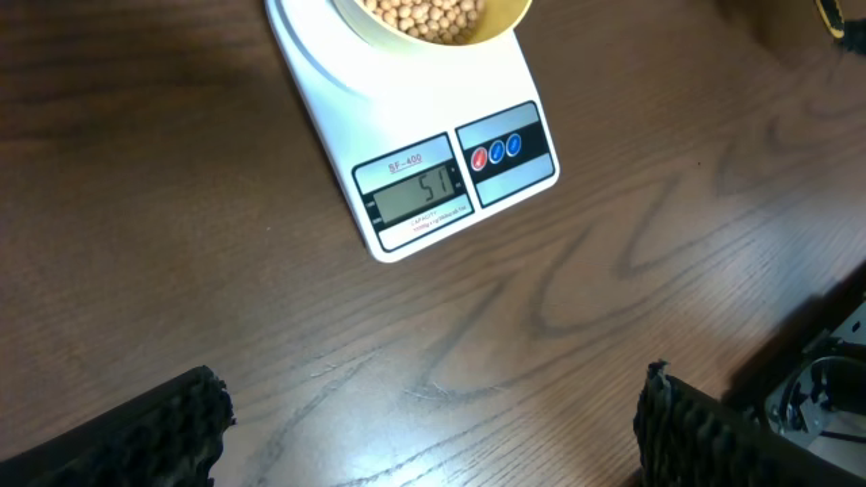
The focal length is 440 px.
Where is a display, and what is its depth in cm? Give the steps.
Location: (425, 188)
Edge pixels: (379, 208), (450, 178)
Size in the image = sqrt((450 - 379)**2 + (208 - 178)**2) = 77 px
Real size ~ 5.0 cm
Distance = focal length * real size / size in the image = 440 * 5.0 / 77 = 28.6 cm
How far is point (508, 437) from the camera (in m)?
0.31
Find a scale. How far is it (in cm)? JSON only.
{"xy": [430, 126], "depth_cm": 27.4}
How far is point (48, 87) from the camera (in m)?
0.22
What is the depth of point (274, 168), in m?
0.26
